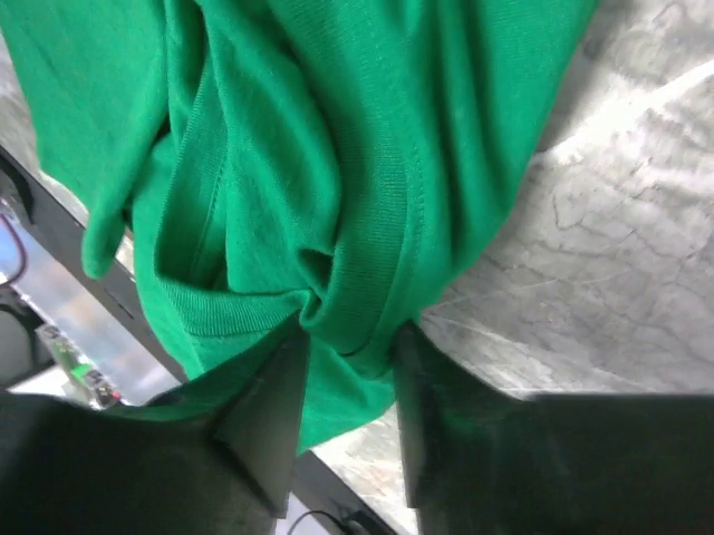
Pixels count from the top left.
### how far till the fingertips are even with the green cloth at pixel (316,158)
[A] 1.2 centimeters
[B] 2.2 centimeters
A

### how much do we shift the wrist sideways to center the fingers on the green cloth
left by 0.8 centimeters

